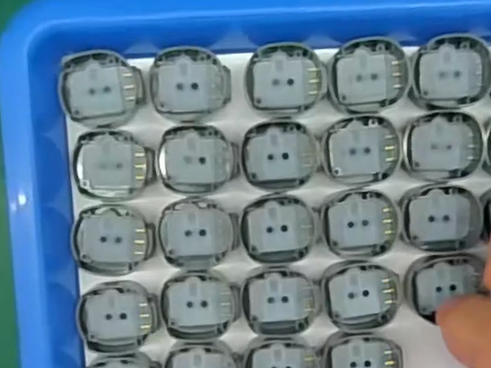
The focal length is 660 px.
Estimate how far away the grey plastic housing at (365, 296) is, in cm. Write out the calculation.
Opposite edges: (324, 295), (399, 295)
Real span ≈ 2.7 cm
Span in pixels = 399 - 324 = 75 px
Depth = focal length * real span / span in pixels = 660 * 2.7 / 75 = 23.8 cm
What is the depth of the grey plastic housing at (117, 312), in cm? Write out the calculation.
Opposite edges: (78, 316), (157, 316)
Real span ≈ 2.8 cm
Span in pixels = 157 - 78 = 79 px
Depth = focal length * real span / span in pixels = 660 * 2.8 / 79 = 23.4 cm
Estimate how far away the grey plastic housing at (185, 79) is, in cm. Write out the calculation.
Opposite edges: (149, 82), (230, 82)
Real span ≈ 2.8 cm
Span in pixels = 230 - 149 = 81 px
Depth = focal length * real span / span in pixels = 660 * 2.8 / 81 = 22.8 cm
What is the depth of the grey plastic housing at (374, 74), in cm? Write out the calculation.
Opposite edges: (331, 74), (407, 74)
Real span ≈ 2.7 cm
Span in pixels = 407 - 331 = 76 px
Depth = focal length * real span / span in pixels = 660 * 2.7 / 76 = 23.4 cm
